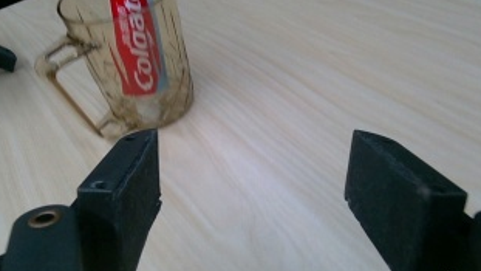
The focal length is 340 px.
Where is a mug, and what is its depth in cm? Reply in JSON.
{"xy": [147, 93], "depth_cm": 25.0}
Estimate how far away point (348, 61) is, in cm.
30.4
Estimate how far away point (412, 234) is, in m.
0.07
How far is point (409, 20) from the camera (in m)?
0.33
